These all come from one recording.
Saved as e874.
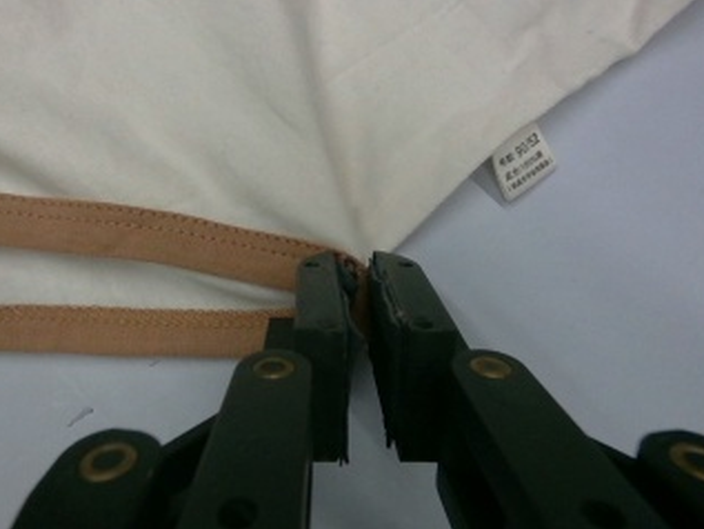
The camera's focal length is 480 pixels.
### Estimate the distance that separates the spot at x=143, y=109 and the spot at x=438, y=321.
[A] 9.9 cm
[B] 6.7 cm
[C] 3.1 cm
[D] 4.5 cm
[A]

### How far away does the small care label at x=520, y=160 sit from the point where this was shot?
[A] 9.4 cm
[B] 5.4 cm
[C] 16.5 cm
[C]

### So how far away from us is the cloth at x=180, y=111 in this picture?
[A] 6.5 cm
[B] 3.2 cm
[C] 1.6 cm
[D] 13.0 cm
[D]

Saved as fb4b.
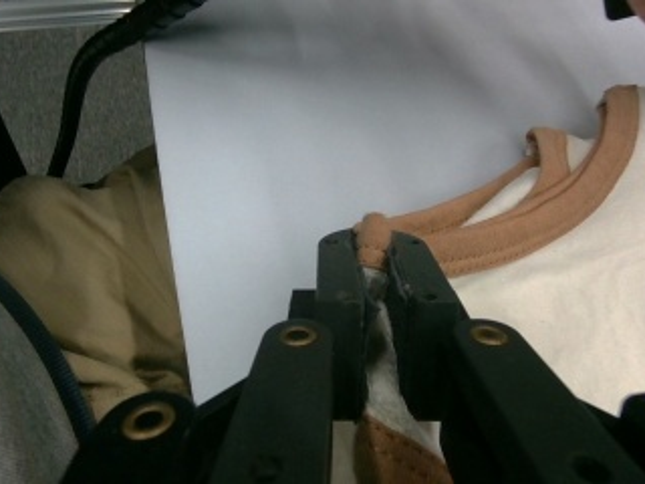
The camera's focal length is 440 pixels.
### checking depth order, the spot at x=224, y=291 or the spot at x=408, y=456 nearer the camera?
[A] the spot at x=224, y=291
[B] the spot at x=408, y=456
[B]

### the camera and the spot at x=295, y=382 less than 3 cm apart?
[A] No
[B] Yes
[A]

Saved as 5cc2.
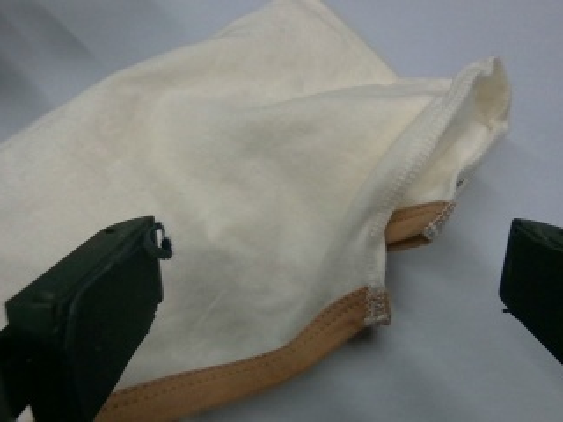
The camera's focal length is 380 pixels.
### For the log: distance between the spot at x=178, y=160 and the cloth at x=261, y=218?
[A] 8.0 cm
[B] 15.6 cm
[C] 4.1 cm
[C]

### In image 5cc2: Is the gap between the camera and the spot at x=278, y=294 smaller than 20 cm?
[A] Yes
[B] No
[A]

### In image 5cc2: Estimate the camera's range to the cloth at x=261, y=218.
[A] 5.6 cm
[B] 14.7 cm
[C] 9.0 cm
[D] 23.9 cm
[B]

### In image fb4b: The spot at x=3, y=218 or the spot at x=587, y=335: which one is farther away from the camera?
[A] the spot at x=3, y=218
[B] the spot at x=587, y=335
[A]

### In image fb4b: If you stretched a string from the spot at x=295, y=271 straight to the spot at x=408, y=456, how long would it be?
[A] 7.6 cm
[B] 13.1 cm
[A]

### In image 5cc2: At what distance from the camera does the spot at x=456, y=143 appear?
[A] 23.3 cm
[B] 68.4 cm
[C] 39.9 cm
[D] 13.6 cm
[D]

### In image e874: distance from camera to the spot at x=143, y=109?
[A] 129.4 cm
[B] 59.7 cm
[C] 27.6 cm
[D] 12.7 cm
[D]

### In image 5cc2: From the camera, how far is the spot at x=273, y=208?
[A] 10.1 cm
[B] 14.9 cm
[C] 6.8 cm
[B]

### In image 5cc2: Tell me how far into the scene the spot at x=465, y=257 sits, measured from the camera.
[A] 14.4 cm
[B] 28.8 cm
[A]

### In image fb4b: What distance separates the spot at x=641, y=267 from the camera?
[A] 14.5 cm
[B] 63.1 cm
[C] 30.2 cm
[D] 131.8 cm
[A]

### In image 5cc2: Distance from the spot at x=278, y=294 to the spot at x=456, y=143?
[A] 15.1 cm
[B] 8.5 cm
[B]

